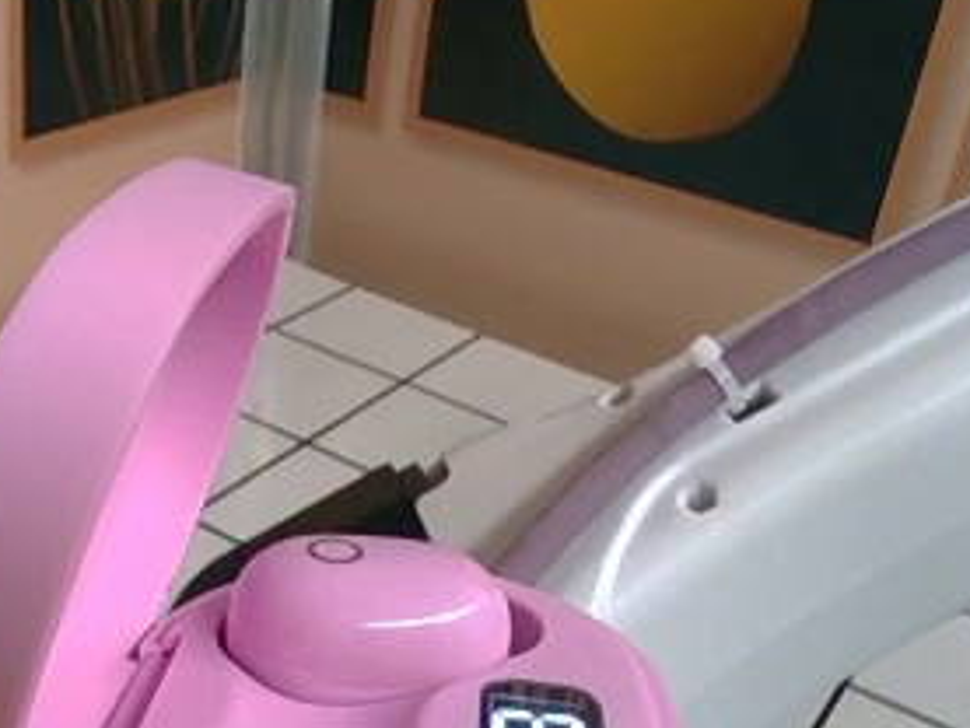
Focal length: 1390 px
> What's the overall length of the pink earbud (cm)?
2.1 cm
